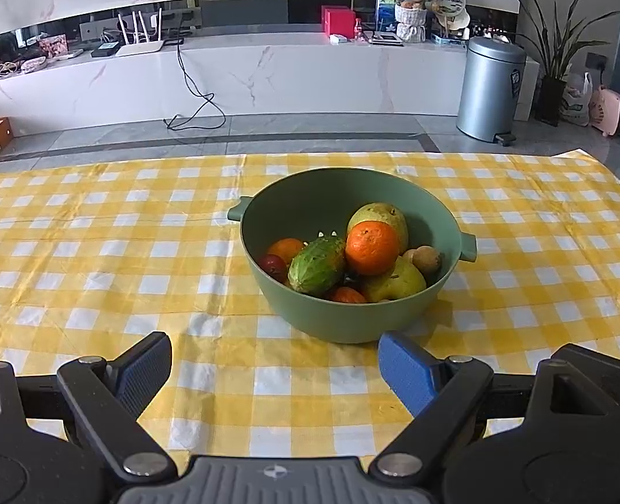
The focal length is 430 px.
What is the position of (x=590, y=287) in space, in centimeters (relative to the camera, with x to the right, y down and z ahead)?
(32.6, 4.3, 42.3)

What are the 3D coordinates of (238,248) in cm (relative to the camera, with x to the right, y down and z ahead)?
(-7.7, -0.3, 46.0)

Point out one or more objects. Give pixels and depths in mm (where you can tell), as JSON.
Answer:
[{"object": "desk", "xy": [52, 266], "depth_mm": 425}, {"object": "green bowl", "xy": [350, 306]}]

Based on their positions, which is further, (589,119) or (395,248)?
(589,119)

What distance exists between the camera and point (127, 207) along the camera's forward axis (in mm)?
517

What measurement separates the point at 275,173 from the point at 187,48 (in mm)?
1252

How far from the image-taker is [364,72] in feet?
5.372

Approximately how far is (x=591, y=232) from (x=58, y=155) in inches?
67.83

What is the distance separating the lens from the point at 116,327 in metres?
0.369

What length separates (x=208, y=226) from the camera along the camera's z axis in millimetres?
491

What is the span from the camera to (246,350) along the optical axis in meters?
0.359

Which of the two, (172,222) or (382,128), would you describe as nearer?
(172,222)

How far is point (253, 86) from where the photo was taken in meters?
1.636

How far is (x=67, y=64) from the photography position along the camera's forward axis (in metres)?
1.478

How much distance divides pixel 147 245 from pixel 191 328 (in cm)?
13.9

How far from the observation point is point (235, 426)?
11.94 inches

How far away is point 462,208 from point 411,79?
1336 mm

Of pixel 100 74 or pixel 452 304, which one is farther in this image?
pixel 100 74
